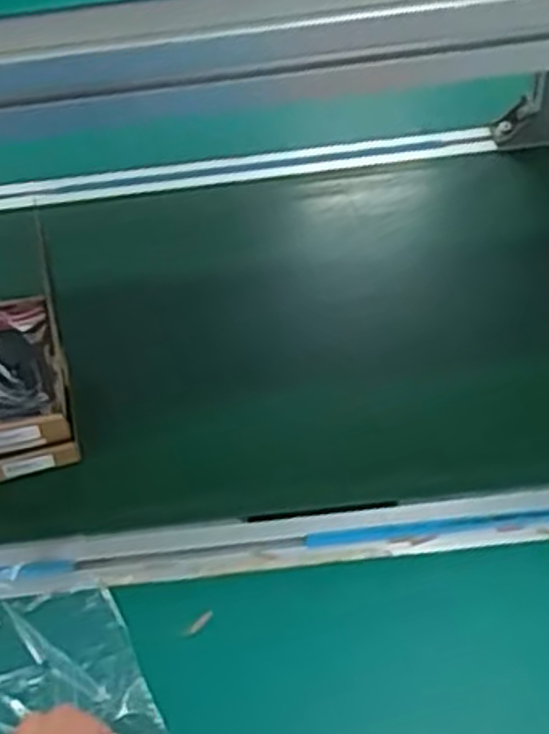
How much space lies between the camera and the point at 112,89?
0.418 metres

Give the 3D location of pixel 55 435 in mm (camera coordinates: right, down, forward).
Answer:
(-167, 52, 728)

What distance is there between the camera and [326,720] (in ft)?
2.040

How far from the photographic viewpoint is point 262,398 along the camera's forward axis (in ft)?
2.675

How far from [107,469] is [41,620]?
0.441ft

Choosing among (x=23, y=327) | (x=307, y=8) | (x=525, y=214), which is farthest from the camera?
(x=525, y=214)

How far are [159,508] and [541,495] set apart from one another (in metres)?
0.288

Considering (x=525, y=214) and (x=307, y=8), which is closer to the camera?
(x=307, y=8)

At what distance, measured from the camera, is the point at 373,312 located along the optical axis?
0.871 m

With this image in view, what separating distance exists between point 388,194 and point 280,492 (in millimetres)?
362

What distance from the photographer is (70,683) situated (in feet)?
2.102

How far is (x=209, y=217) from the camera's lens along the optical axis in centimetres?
95.4

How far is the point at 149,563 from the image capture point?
69.9 cm

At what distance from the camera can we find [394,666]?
64.5 centimetres

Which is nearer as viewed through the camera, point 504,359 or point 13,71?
point 13,71

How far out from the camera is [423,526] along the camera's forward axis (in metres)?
0.704

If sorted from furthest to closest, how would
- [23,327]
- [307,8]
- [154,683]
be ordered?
1. [23,327]
2. [154,683]
3. [307,8]

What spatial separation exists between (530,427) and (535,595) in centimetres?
14.8

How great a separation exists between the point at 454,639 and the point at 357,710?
0.082 meters

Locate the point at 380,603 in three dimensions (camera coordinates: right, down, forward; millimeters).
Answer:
(73, 163, 672)

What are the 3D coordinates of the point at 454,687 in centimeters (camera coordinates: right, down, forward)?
(11.7, 20.8, 63.6)

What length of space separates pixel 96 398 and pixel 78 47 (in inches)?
17.81

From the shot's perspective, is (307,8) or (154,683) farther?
(154,683)
